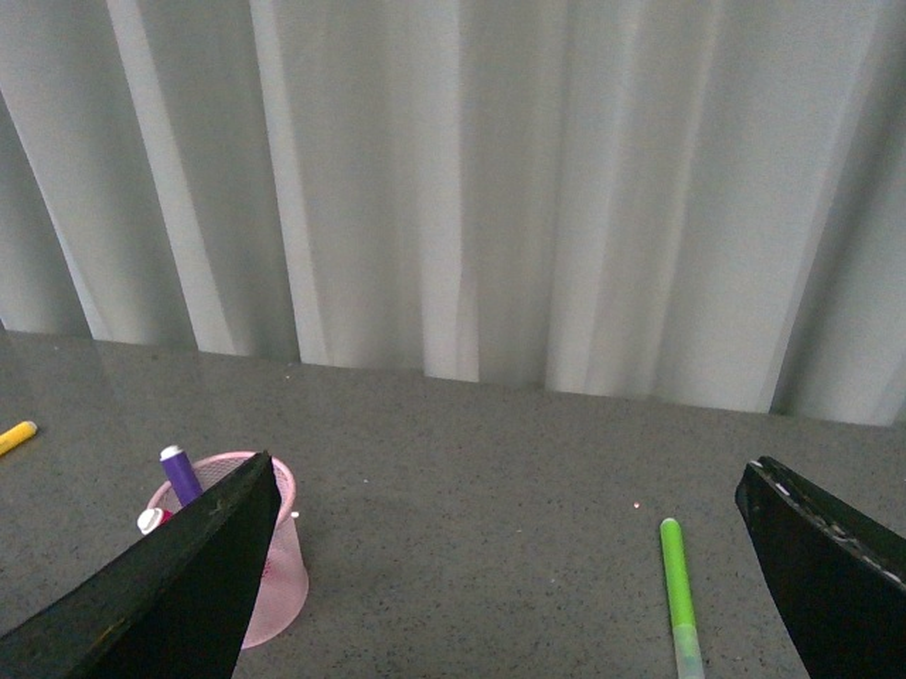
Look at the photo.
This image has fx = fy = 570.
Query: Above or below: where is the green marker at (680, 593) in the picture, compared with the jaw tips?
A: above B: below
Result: B
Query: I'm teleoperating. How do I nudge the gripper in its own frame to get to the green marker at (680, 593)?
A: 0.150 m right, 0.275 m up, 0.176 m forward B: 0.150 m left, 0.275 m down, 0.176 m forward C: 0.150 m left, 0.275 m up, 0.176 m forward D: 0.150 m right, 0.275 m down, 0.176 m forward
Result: D
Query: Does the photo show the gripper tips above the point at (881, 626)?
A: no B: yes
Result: B
